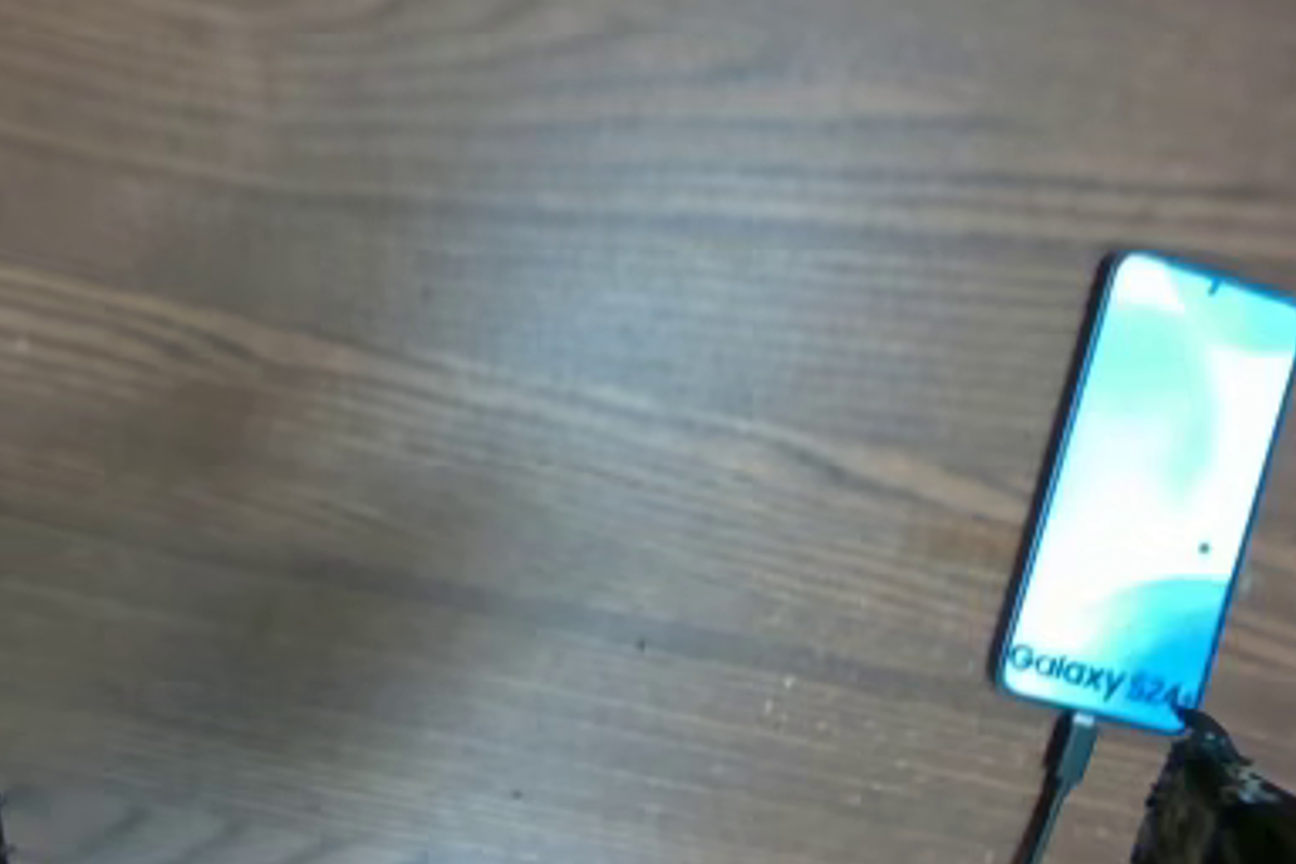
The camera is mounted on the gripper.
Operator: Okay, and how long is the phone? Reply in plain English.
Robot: I'd say 0.156 m.
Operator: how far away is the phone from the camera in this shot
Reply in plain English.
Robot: Its depth is about 0.373 m.
